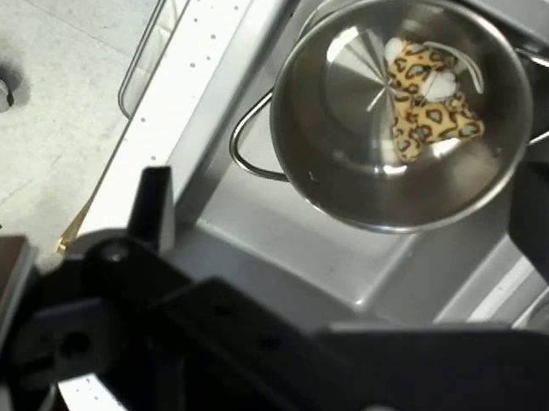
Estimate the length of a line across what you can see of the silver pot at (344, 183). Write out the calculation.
Physical size ≈ 12.5 cm
Edge pixels: (269, 113), (534, 113)
Apparent size = 534 − 269 = 265 px
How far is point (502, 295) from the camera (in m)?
0.345
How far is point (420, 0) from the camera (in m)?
0.279
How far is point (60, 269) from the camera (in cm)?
10.6
